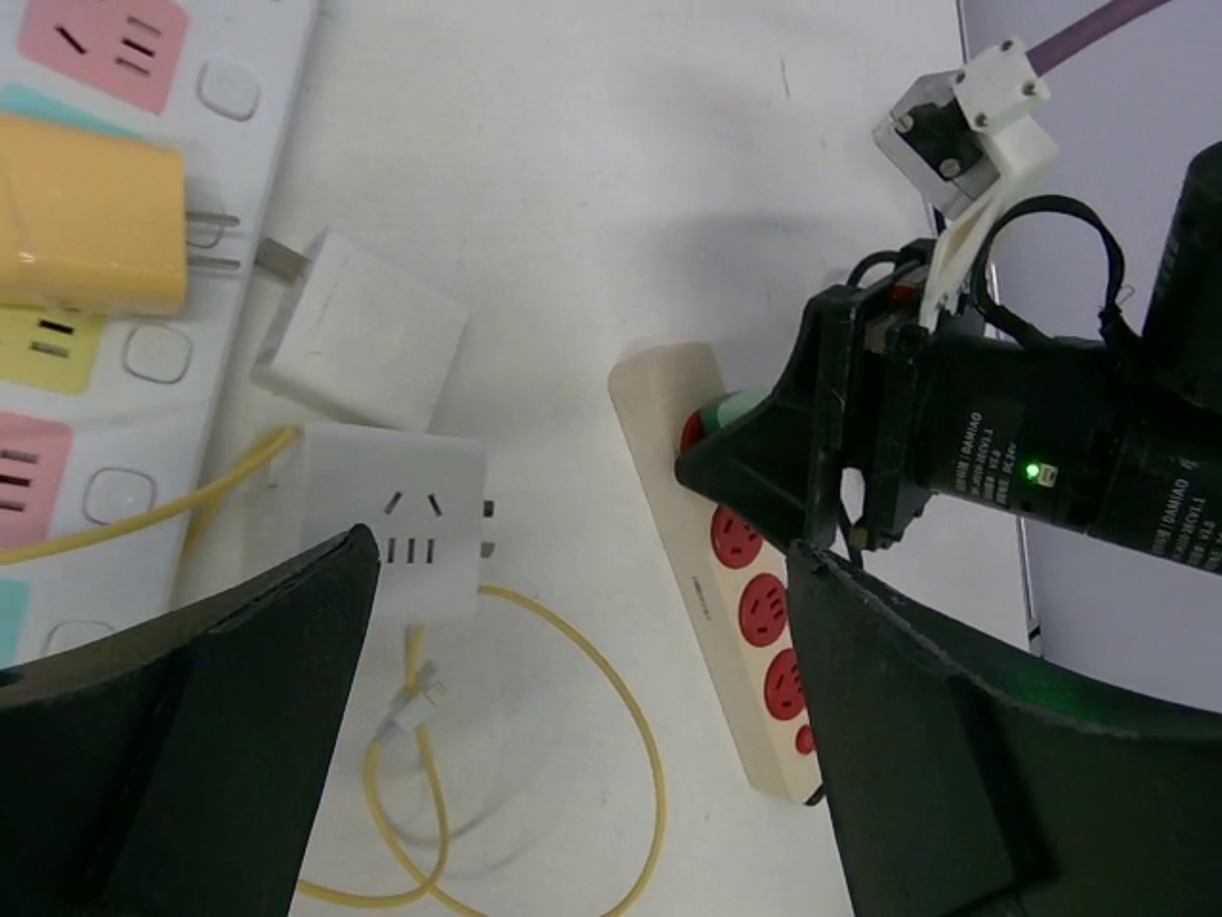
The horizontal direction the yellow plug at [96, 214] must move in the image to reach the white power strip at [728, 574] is right.
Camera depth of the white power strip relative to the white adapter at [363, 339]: farther.
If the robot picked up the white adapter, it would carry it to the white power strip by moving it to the right in the frame.
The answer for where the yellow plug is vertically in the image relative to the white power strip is up.
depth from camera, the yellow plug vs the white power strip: closer
